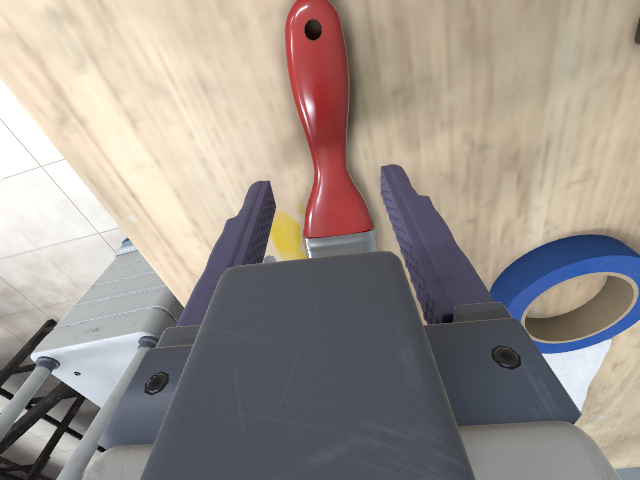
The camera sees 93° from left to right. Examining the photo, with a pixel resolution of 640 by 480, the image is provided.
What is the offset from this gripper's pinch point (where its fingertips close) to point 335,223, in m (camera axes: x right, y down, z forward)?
(0.007, 0.018, 0.035)

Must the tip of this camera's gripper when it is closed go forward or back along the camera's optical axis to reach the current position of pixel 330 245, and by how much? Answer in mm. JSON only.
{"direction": "forward", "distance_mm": 44}

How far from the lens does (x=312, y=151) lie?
176mm

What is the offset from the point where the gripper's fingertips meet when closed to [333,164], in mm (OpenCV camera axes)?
(5, -16, 13)

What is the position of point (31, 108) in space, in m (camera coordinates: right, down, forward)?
(-0.166, -0.076, 0.174)

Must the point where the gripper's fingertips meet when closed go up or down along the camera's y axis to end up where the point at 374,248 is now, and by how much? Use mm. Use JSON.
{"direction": "down", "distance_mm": 35}

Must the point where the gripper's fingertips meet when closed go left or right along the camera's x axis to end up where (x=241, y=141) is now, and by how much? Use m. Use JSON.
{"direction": "left", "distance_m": 0.051}

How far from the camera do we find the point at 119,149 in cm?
18.8

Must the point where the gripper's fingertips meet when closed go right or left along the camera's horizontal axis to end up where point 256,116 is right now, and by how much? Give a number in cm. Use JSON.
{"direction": "left", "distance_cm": 4.0}

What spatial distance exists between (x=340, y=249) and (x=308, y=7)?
13.7cm

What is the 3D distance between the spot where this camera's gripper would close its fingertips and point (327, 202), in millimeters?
27

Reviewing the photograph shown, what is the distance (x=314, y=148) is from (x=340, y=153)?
0.015 metres

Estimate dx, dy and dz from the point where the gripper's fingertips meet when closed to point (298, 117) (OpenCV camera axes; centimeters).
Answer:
(-1.6, -4.3, 1.0)

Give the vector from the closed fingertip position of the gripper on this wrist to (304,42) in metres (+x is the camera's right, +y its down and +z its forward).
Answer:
(-0.011, -0.064, -0.023)

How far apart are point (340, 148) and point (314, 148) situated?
0.015m

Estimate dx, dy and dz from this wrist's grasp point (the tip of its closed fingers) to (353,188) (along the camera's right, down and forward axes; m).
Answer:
(0.018, -0.003, 0.024)

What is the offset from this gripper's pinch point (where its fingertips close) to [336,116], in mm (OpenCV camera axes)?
(5, -37, -3)

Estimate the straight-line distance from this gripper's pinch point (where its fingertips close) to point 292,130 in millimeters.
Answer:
44

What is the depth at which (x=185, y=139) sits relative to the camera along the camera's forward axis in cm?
18.4

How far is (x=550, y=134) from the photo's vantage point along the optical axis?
182 mm
